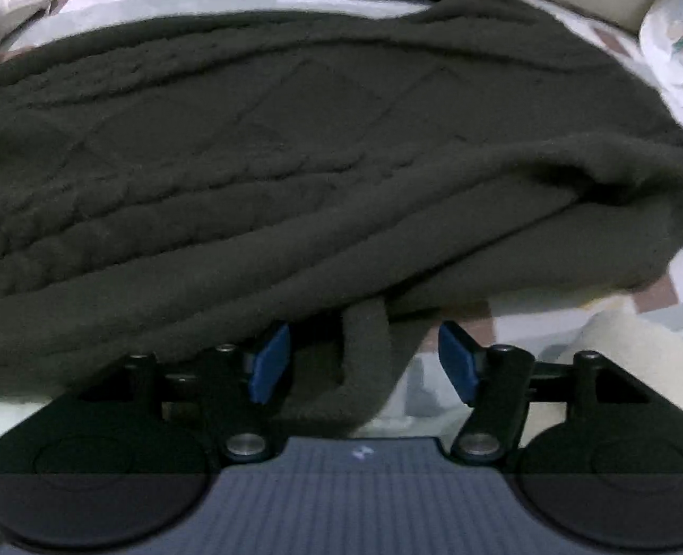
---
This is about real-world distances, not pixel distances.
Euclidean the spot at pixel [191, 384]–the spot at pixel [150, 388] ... 13 mm
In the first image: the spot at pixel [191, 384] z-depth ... 92 mm
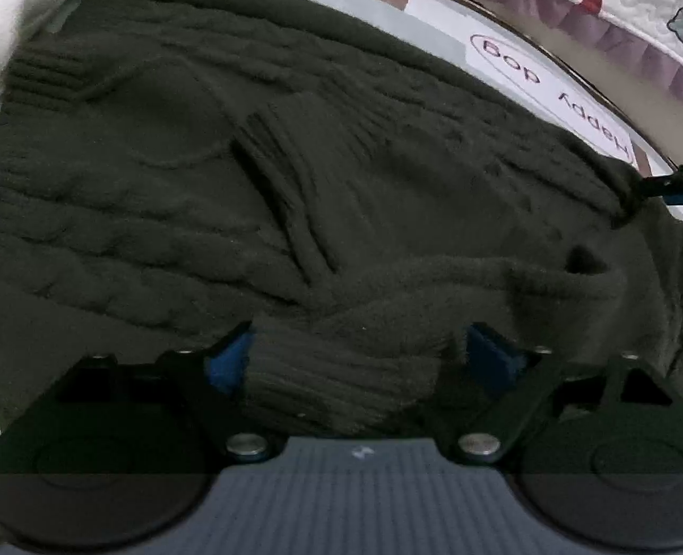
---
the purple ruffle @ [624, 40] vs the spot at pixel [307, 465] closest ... the spot at pixel [307, 465]
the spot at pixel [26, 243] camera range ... 149 mm
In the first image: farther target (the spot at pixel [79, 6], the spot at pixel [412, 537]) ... the spot at pixel [79, 6]
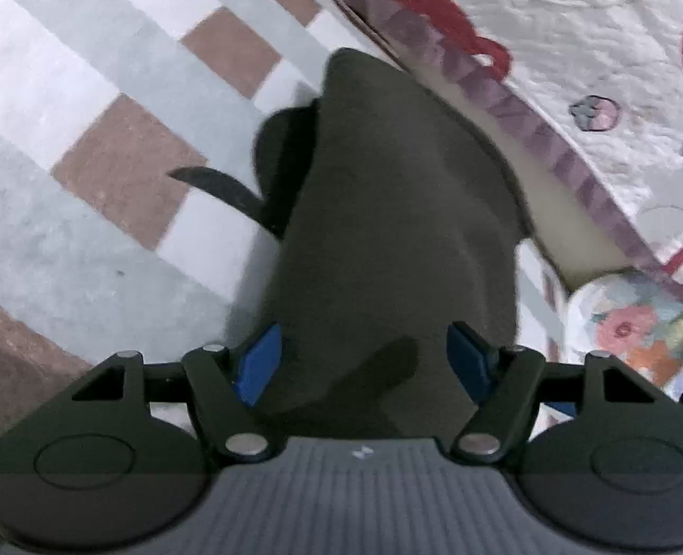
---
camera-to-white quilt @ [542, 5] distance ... 309 mm
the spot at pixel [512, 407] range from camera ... 73 mm
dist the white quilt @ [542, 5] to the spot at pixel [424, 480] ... 460 mm
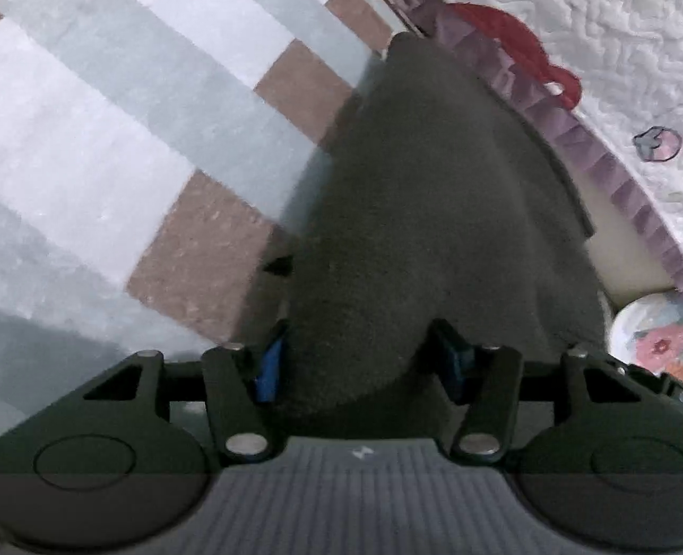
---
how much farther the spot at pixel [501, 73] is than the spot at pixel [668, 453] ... 315 mm
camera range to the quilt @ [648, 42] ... 253 mm
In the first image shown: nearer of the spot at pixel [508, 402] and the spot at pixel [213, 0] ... the spot at pixel [508, 402]
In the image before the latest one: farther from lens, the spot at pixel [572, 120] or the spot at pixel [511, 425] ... the spot at pixel [572, 120]
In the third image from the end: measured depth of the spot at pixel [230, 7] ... 234 mm
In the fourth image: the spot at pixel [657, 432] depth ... 54 mm
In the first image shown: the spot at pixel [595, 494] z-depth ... 44 mm
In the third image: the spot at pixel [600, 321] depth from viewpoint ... 708 mm
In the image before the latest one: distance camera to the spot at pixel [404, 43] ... 408 mm
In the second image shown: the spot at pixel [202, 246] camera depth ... 177 mm
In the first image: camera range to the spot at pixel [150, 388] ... 81 mm
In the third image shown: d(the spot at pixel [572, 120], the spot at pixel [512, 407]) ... 481 mm
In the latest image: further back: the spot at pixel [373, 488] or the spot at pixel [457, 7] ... the spot at pixel [457, 7]
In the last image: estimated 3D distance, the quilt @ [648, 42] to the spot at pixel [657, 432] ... 418 mm
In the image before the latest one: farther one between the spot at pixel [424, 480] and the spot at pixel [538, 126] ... the spot at pixel [538, 126]
